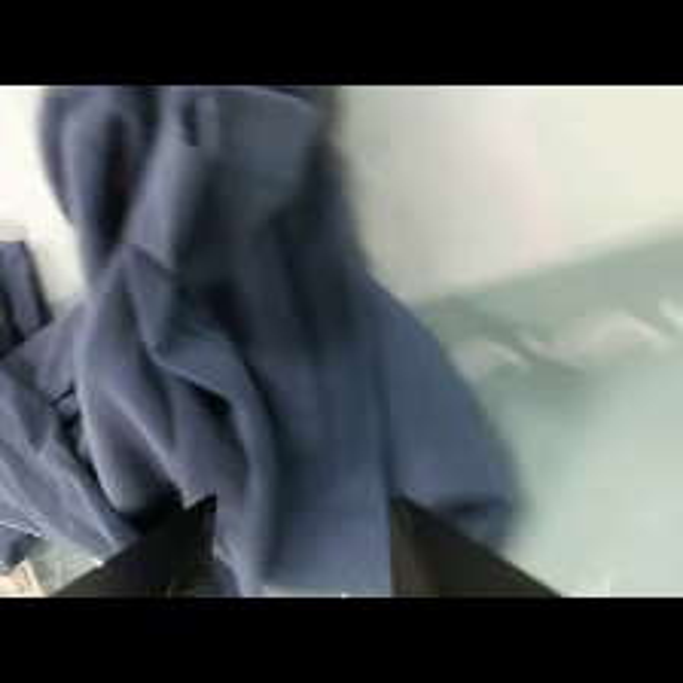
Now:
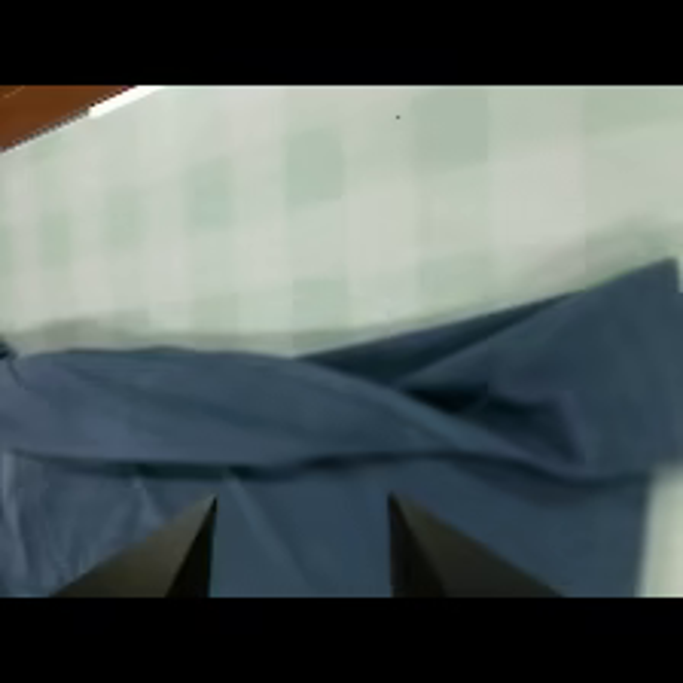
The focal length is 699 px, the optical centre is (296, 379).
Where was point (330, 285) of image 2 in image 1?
out of view
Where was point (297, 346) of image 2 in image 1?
out of view
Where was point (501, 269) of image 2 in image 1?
out of view
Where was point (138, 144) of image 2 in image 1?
out of view
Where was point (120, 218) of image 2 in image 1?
out of view
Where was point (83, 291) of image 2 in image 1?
out of view
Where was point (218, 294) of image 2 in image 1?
out of view
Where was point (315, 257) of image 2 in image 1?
out of view
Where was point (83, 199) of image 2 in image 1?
out of view
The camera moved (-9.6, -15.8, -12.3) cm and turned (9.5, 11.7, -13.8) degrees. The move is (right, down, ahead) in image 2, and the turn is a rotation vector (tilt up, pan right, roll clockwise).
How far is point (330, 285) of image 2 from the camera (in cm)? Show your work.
In image 1: out of view, so can't triangulate
Estimated depth: about 37.1 cm
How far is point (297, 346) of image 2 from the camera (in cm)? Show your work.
In image 1: out of view, so can't triangulate
Estimated depth: about 39.0 cm
